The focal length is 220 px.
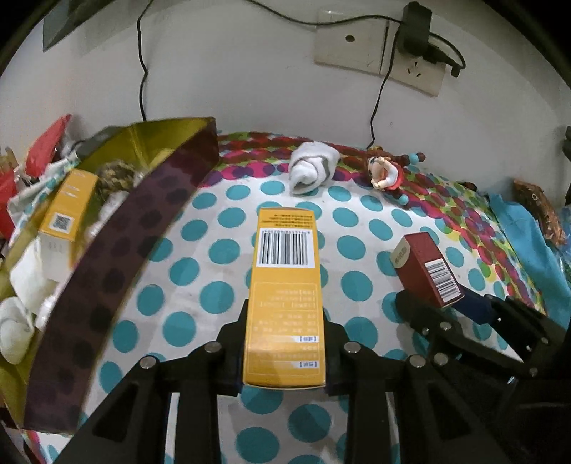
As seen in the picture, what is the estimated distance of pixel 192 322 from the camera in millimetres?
127

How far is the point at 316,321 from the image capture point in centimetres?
7.8

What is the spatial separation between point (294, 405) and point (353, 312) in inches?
2.80

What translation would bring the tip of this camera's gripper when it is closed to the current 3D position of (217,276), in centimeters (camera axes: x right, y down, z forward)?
(-4.5, -1.4, 1.9)

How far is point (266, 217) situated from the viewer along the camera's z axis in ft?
0.367

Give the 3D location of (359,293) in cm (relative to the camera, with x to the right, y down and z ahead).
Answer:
(5.4, 3.3, 14.6)

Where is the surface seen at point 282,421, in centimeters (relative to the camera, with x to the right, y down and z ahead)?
(0.0, 9.7, 9.4)

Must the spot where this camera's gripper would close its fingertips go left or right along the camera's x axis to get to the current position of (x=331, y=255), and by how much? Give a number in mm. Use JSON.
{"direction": "right", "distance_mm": 38}

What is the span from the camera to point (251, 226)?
179mm

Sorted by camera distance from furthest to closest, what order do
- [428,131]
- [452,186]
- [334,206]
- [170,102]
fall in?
1. [170,102]
2. [452,186]
3. [428,131]
4. [334,206]

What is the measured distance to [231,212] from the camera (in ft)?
0.618

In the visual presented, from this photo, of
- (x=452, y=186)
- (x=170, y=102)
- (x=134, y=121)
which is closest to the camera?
(x=452, y=186)

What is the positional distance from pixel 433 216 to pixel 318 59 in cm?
23.4

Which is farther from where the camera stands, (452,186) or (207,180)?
(452,186)

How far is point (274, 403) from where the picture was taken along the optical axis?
10.0 cm

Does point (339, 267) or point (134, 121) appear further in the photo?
point (134, 121)

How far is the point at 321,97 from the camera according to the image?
240 millimetres

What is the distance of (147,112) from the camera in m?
0.293

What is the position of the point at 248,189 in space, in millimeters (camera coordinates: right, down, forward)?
(-33, -56, 208)

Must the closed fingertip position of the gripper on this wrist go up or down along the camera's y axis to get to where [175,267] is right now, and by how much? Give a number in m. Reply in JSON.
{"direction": "up", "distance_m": 0.019}

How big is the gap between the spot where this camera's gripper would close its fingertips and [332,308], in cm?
3.5

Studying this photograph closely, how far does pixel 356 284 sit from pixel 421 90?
0.863ft

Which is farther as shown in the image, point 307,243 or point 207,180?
point 207,180

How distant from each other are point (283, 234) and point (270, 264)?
0.057ft

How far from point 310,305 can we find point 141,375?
6.8cm

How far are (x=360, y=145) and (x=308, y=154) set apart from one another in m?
0.140

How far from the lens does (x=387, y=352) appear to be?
0.118 meters
